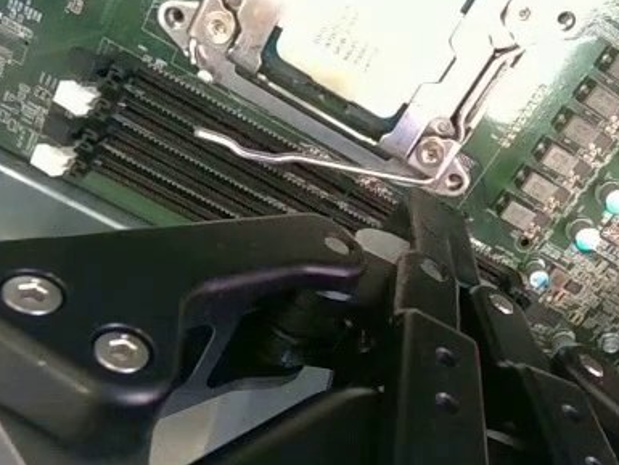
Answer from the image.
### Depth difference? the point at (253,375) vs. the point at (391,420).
3.1 cm.

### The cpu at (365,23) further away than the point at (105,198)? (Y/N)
N.

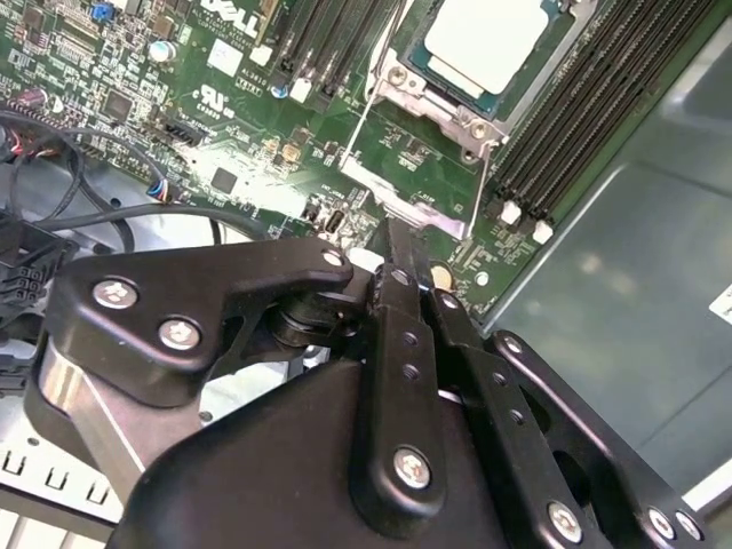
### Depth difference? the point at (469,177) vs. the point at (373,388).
15.7 cm.

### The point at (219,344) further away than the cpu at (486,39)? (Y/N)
N.

